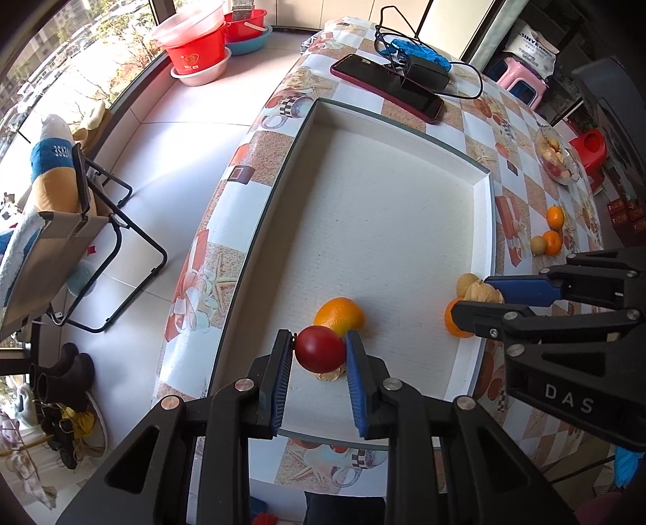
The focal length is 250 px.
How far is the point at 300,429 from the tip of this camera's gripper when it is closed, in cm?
8.6

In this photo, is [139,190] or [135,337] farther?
[139,190]

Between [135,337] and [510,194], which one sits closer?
[510,194]

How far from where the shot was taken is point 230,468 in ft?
0.137

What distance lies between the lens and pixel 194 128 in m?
0.849

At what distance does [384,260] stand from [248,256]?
4.55 inches

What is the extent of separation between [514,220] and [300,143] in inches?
11.23

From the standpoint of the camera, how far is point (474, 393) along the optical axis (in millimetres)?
201

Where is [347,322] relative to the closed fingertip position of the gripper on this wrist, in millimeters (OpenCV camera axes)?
(21, -3, 39)

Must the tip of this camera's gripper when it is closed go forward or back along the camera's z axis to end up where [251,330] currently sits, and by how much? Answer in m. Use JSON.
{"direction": "forward", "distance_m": 0.059}

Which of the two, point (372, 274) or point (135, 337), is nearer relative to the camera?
point (372, 274)

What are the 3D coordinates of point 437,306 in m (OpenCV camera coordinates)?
(0.112, 0.029, 0.210)

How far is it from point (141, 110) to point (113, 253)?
0.913 metres

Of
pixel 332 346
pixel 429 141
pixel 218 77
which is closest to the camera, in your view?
pixel 332 346

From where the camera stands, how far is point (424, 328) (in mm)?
205

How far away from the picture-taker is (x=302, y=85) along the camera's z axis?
24.8 cm

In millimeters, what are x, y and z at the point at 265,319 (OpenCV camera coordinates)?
(-41, 35, 193)

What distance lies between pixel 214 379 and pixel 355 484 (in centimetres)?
16.5

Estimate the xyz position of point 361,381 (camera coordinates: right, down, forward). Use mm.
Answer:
(15, 35, 77)

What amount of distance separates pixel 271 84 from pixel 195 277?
1.189 m

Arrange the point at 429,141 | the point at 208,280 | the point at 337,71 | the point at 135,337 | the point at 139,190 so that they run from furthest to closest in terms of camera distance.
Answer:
the point at 139,190
the point at 135,337
the point at 337,71
the point at 429,141
the point at 208,280

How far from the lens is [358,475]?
17.4 cm

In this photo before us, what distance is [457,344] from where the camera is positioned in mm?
208

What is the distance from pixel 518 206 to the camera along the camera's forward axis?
0.827 feet

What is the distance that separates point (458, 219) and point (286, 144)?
198 mm

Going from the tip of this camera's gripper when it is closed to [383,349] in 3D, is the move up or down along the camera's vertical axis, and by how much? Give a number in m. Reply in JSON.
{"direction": "down", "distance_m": 0.028}

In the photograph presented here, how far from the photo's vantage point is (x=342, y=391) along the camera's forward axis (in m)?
0.187
